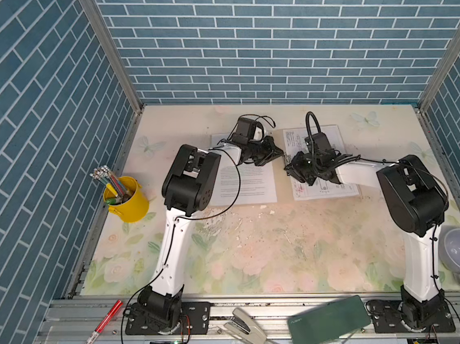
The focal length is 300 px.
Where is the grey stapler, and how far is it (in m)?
(241, 325), 0.722 m
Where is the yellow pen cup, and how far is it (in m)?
(131, 204), 0.842 m
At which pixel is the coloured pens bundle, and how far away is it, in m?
(102, 174), 0.827 m
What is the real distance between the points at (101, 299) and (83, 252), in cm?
18.0
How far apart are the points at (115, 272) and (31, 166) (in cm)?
35.6
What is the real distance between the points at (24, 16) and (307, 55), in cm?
81.1
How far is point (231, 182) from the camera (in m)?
0.995
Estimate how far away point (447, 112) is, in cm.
112.3
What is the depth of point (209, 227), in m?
0.909
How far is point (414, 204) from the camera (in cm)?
55.5
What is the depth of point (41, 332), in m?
0.739
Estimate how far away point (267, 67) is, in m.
1.137
